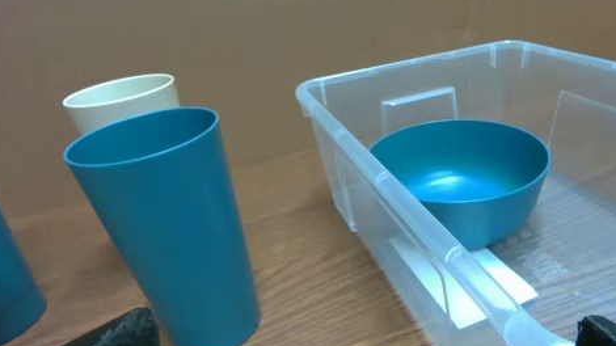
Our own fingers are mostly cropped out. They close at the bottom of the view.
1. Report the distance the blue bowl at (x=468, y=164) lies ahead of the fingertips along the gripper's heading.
14.0 in.
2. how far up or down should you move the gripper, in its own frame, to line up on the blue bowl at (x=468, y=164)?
Down: 4.6 in.
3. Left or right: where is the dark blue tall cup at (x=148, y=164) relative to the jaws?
Left.
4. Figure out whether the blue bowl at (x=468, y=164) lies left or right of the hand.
Right.
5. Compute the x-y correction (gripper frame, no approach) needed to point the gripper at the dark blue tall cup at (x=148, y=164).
Left: 4.7 in, down: 0.8 in.
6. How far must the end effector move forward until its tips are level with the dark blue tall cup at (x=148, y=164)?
5.5 in.
